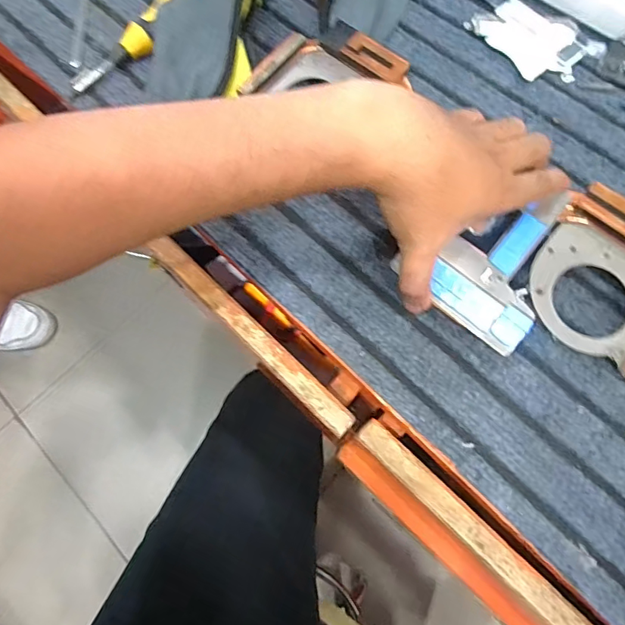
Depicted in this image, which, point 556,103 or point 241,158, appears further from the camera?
point 556,103

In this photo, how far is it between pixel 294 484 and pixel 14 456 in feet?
2.820

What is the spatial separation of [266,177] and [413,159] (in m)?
0.075

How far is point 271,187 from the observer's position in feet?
0.742

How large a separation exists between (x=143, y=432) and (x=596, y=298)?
0.962 meters

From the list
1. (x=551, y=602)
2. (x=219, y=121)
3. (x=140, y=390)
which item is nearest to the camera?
(x=219, y=121)

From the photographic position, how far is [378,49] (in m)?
0.346

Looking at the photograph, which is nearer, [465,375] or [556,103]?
[465,375]

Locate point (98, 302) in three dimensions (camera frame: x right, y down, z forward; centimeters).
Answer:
(-52.5, -3.0, 112.6)

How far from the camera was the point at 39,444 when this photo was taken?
107.3cm

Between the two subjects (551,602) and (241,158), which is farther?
(551,602)

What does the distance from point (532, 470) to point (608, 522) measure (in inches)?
1.92

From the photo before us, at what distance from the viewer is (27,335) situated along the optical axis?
3.597 ft

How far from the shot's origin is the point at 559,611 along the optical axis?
284mm

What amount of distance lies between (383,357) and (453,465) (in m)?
0.079

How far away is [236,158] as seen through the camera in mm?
214

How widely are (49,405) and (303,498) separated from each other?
80.3 cm

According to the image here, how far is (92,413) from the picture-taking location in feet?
3.540

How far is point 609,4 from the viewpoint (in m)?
0.386

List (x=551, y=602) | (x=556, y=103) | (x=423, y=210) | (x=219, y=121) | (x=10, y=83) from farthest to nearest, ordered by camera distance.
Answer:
(x=10, y=83) → (x=556, y=103) → (x=551, y=602) → (x=423, y=210) → (x=219, y=121)

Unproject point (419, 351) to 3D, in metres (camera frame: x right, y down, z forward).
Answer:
(0.073, 0.025, 0.322)

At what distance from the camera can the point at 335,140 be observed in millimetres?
216

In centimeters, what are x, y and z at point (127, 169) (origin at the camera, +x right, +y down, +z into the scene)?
(-8.5, -6.6, 20.4)
